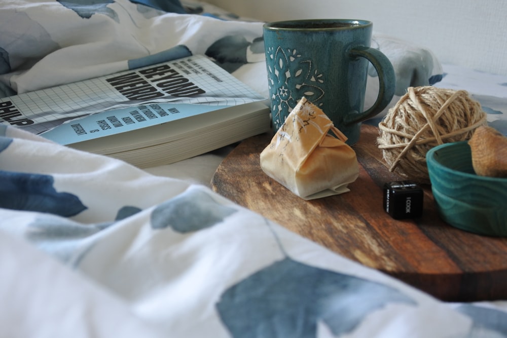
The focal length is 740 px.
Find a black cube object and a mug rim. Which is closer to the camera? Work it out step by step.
Black cube object: at (403, 199), depth: about 47.8 cm
Mug rim: at (315, 21), depth: about 61.9 cm
Depths: 47.8 < 61.9
Closer to the camera: black cube object
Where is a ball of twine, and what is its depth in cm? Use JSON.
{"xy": [426, 127], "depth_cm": 51.0}
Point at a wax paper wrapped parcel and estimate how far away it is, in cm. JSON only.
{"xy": [310, 155], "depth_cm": 52.2}
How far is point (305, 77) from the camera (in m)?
0.584
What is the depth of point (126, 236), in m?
0.392
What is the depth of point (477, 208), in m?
0.448
